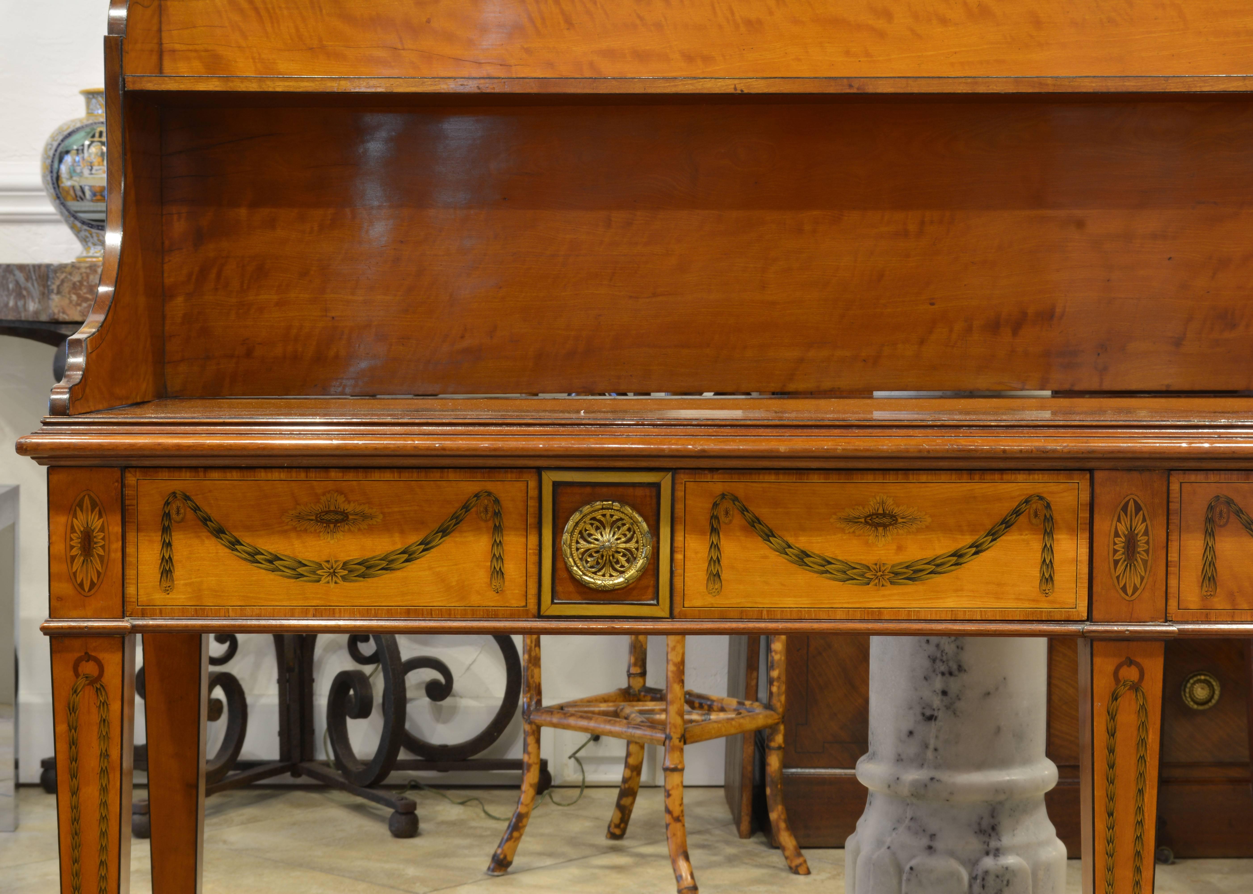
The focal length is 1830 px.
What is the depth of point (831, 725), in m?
3.16
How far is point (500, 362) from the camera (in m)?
2.39
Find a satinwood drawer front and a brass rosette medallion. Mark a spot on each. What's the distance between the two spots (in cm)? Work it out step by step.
Satinwood drawer front: pixel (332, 540), depth: about 192.4 cm
Brass rosette medallion: pixel (607, 546), depth: about 192.7 cm
Gap in the image plane: about 28.8 cm
Depth gap = 192.7 - 192.4 = 0.3 cm
Straight-line distance = sqrt(gap in the image plane^2 + depth gap^2) = sqrt(28.8^2 + 0.3^2) = 28.8 cm
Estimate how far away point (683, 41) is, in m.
2.30
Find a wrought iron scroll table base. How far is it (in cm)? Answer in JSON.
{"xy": [338, 712], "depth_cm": 337.4}
